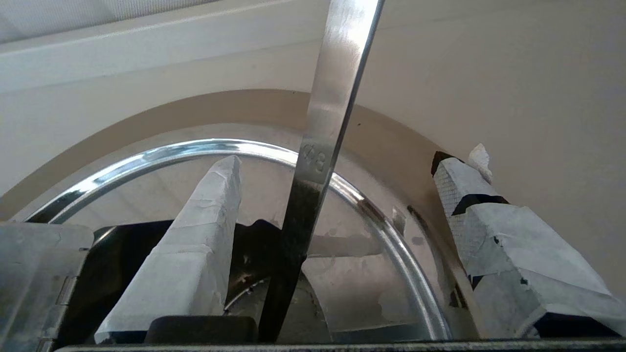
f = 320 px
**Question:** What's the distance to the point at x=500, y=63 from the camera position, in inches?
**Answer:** The distance from the camera to the point at x=500, y=63 is 6.2 in.

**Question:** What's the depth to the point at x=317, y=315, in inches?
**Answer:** The distance between the lens and the point at x=317, y=315 is 4.9 in.

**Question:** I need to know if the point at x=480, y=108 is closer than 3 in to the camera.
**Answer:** No.

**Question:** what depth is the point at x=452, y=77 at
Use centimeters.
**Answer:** From the viewpoint of this photo, the point at x=452, y=77 is 16.1 cm away.

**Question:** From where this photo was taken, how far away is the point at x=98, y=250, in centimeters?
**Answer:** The camera is separated from the point at x=98, y=250 by 14.6 cm.

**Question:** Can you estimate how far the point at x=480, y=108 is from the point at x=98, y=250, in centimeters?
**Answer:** The Euclidean distance from the point at x=98, y=250 to the point at x=480, y=108 measures 19.2 cm.

